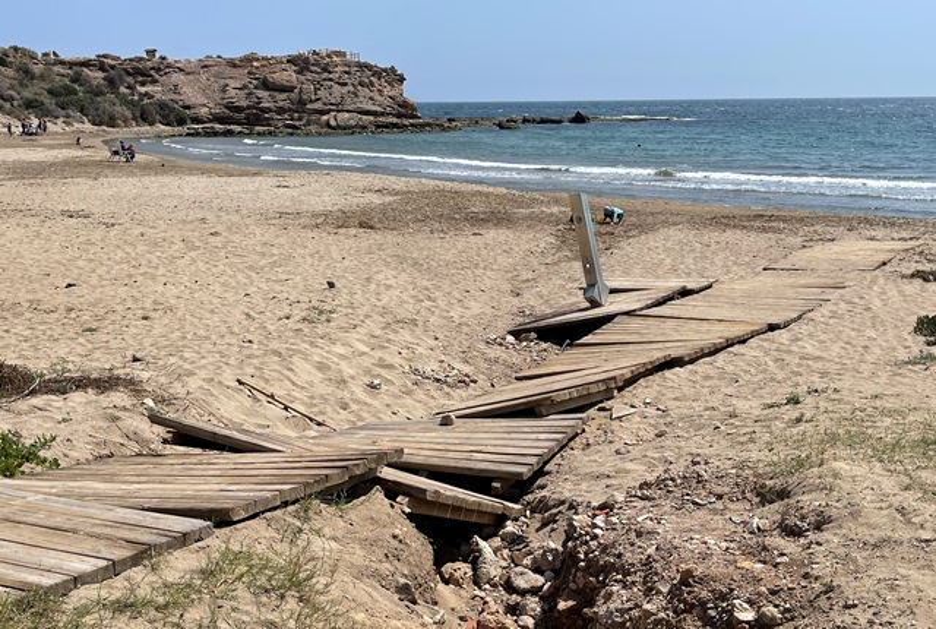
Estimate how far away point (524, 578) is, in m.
5.211
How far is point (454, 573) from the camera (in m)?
5.324
